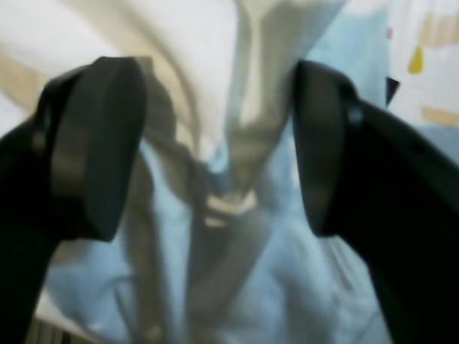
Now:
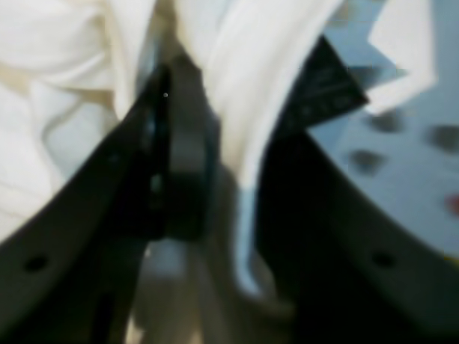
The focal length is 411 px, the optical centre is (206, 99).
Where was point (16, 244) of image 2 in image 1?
on the gripper
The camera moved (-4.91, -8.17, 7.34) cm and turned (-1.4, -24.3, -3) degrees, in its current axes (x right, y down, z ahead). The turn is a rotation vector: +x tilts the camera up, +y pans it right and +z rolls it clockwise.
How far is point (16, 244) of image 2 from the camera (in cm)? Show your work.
In image 1: it moves with the camera, so can't triangulate
Estimated depth ~ 6.0 cm
